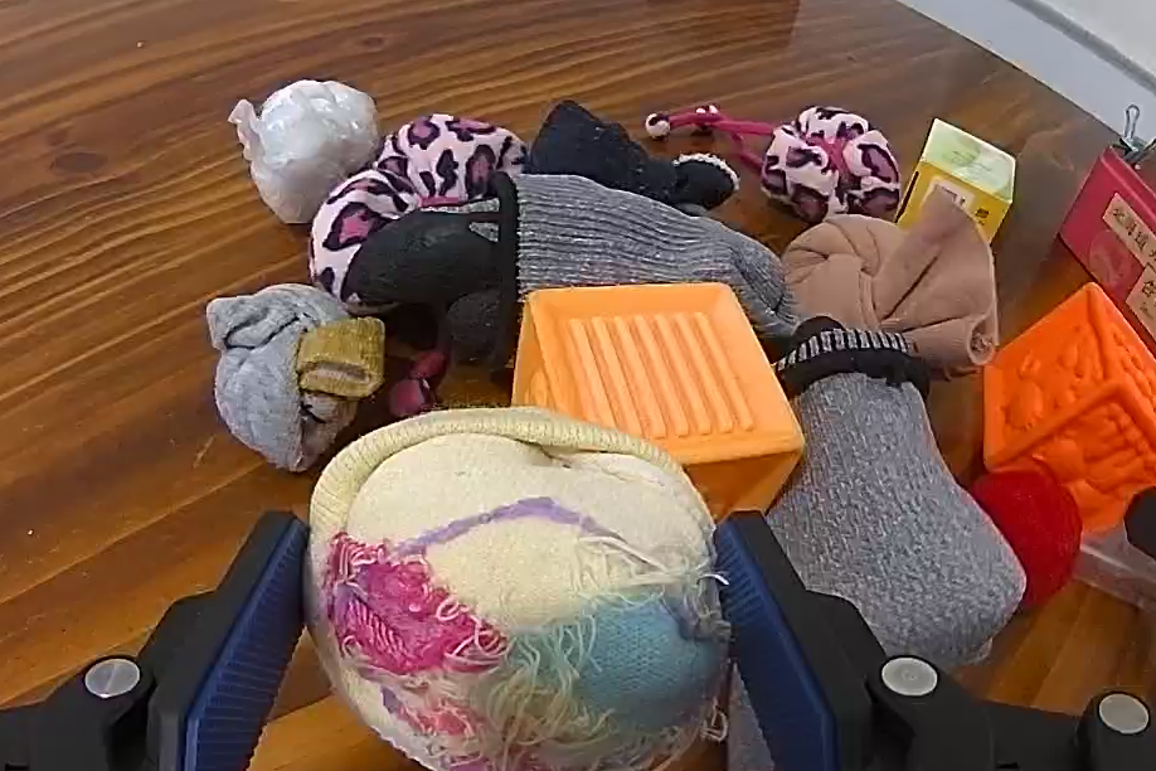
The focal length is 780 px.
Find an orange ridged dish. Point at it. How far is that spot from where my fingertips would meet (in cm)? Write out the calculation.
Where the fingertips would meet: pixel (509, 524), depth ≈ 13.1 cm
Orange ridged dish: pixel (651, 372), depth ≈ 17.1 cm
Ahead = object depth - fingertip depth = 17.1 - 13.1 = 4.0 cm
Right of the fingertips ≈ 3.2 cm
Down from the fingertips ≈ -2.4 cm
Total distance = √(ahead² + right² + down²) = √(4.0² + 3.2² + (-2.4)²) = 5.7 cm
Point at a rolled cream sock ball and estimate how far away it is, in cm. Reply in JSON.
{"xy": [509, 606], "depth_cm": 8.7}
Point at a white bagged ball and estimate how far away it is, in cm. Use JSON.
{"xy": [310, 142], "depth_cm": 26.1}
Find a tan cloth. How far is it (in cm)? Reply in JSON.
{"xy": [903, 266], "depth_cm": 20.0}
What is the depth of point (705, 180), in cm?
26.5
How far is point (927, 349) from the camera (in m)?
0.185
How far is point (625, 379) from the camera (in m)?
0.169
